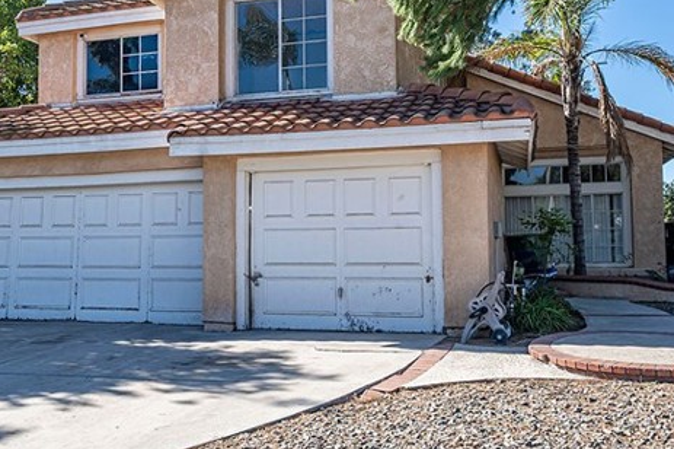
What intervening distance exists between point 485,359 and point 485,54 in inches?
430

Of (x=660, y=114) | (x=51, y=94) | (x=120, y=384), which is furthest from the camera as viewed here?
(x=660, y=114)

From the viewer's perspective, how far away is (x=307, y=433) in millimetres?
5958

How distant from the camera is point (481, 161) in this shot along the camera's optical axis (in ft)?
34.9

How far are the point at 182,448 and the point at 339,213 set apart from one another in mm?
6013

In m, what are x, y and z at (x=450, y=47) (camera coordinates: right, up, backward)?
(1.66, 2.62, -11.48)

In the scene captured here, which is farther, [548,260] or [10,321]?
[548,260]

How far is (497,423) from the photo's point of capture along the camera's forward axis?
5.99m

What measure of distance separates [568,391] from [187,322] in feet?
22.1

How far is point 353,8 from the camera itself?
40.3 ft

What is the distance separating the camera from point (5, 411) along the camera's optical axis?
6.88m

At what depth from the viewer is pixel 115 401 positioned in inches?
282

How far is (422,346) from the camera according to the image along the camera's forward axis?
9.81 meters

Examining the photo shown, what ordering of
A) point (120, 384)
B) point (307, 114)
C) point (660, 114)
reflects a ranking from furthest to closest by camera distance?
point (660, 114), point (307, 114), point (120, 384)

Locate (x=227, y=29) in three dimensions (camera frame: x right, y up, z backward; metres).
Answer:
(-1.88, 3.34, -13.09)

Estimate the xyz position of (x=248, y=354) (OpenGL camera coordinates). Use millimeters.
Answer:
(-1070, -1515, -9468)

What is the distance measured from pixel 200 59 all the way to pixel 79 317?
470 cm

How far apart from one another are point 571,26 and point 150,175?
33.3 ft

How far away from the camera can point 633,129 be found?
725 inches

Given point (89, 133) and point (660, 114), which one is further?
point (660, 114)

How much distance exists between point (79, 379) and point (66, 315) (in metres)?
4.95

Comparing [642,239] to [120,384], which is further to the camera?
[642,239]

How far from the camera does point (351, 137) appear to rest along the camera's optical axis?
1067 centimetres
